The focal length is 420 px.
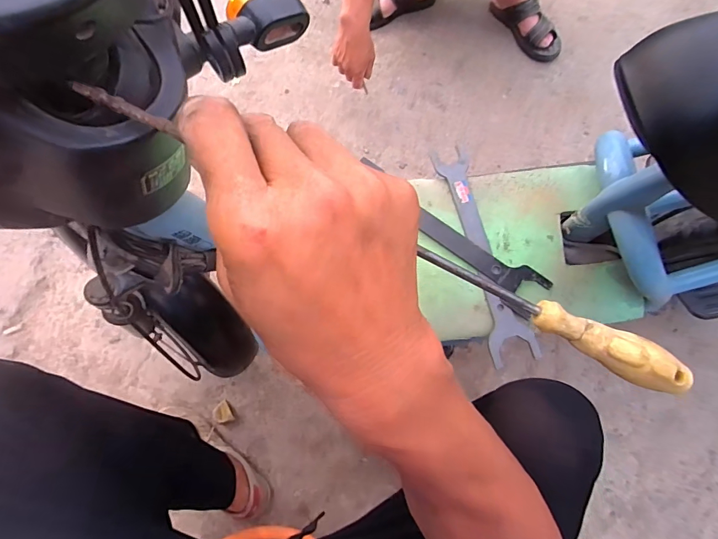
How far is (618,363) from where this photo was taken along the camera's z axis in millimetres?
230

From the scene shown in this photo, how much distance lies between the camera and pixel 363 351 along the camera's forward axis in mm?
177

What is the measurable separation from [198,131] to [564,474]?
41.9cm

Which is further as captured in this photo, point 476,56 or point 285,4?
point 476,56

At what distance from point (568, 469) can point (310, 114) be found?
999 millimetres

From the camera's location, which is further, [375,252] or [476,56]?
[476,56]

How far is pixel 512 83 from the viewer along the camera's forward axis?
1.11 meters

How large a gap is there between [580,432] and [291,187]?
0.38 metres

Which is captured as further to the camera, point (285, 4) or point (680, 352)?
point (680, 352)

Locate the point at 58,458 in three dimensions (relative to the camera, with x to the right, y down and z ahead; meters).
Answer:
(-0.315, 0.199, 0.471)

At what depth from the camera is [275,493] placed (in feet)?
2.64

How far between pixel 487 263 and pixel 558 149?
59.1 centimetres

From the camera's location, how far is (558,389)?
400mm

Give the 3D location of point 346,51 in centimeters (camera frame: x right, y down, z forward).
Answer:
(-2.5, -48.5, 93.7)

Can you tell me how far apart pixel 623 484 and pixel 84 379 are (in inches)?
42.92

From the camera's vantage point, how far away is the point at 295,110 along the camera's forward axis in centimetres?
113.5

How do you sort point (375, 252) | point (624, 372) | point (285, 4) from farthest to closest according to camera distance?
1. point (285, 4)
2. point (624, 372)
3. point (375, 252)

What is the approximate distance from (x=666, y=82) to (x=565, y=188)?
34.0 centimetres

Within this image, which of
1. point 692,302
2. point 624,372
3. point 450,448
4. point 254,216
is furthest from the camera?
point 692,302

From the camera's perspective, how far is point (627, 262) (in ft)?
1.63

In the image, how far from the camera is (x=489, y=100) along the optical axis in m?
1.11

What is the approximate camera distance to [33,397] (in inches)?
18.47

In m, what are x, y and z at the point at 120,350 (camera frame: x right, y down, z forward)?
(-0.504, 0.171, 0.937)
